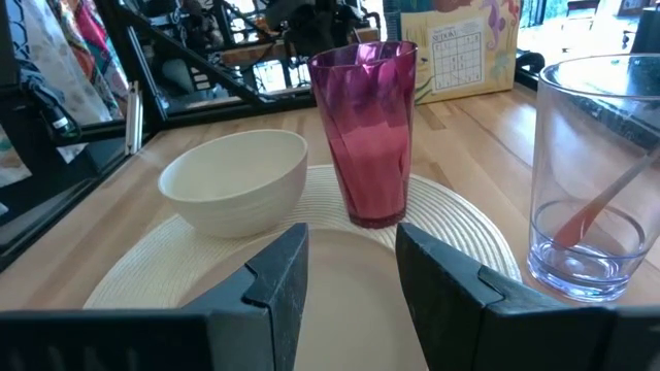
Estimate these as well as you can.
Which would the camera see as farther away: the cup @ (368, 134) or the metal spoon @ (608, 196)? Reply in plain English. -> Comparing the cup @ (368, 134) with the metal spoon @ (608, 196), the object at greater depth is the cup.
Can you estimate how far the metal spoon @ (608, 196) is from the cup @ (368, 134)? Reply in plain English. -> The Euclidean distance from the cup @ (368, 134) to the metal spoon @ (608, 196) measures 157 millimetres.
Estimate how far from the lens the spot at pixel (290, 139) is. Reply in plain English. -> The depth of the spot at pixel (290, 139) is 374 millimetres.
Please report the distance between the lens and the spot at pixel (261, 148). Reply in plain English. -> The camera sees the spot at pixel (261, 148) at a depth of 403 millimetres.
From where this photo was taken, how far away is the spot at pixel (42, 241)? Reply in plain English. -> The distance from the camera to the spot at pixel (42, 241) is 401 millimetres.
